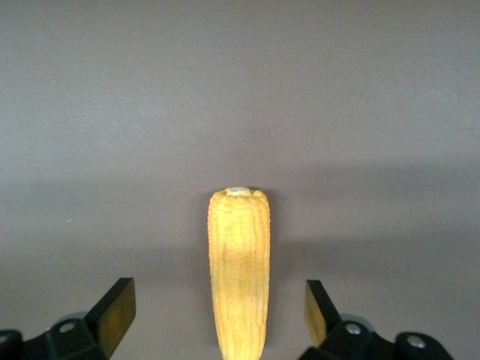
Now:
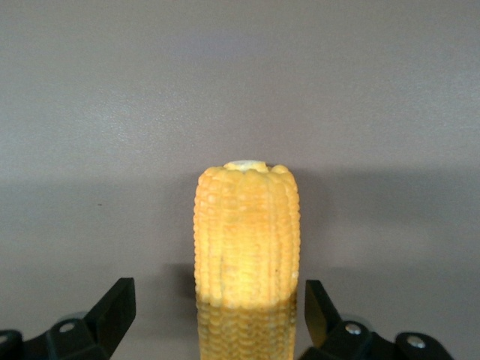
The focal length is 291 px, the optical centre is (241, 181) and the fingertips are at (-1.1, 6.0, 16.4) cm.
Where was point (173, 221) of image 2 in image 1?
[194, 222]
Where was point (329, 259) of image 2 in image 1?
[292, 236]
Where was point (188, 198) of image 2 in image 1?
[203, 208]
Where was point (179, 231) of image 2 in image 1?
[198, 228]
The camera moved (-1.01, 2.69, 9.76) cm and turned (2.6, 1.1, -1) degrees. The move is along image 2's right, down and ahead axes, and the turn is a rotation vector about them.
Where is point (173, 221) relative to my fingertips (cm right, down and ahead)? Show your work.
In image 1: (194, 222)
Lens distortion: small
With the camera's turn undone = (194, 222) rotated by (-2.6, -1.1, 1) degrees = (187, 235)
Shift in x = 187 - 173 = 14 px
Pixels from centre = 187 - 241 = -54 px
Depth = (focal length · move right - pixels from centre · move ahead) / shift = (291 · (-1.01) - (-54) · 9.76) / 14 = (-293.91 - (-527.04)) / 14 = 233.13 / 14 = 16.7 cm
Right of the camera = (x - centre x) · depth / focal length = (173 - 241) · 16.7 / 291 = -3.9 cm
Down from the camera = (y - centre y) · depth / focal length = (221 - 181) · 16.7 / 291 = 2.3 cm
From the fingertips = (right, down, depth) - fingertips = (-3.9, 2.3, 16.7) - (-1.1, 6.0, 16.4) = (-2.8, -3.7, 0.3) cm
Is that point where the fingertips would close? no
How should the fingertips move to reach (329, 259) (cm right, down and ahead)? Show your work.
In image 1: (292, 236)
Lens distortion: small
With the camera's turn undone = (292, 236) rotated by (-2.6, -1.1, 1) degrees = (286, 250)
Shift in x = 286 - 329 = -43 px
Pixels from centre = 286 - 241 = 45 px
Depth = (focal length · move right - pixels from centre · move ahead) / shift = (291 · (-1.01) - 45 · 9.76) / (-43) = (-293.91 - 439.2) / (-43) = -733.11 / (-43) = 17.0 cm
Right of the camera = (x - centre x) · depth / focal length = (329 - 241) · 17.0 / 291 = 5.1 cm
Down from the camera = (y - centre y) · depth / focal length = (259 - 181) · 17.0 / 291 = 4.6 cm
From the fingertips = (right, down, depth) - fingertips = (5.1, 4.6, 17.0) - (-1.1, 6.0, 16.4) = (6.2, -1.4, 0.6) cm
Is that point where the fingertips would close? no
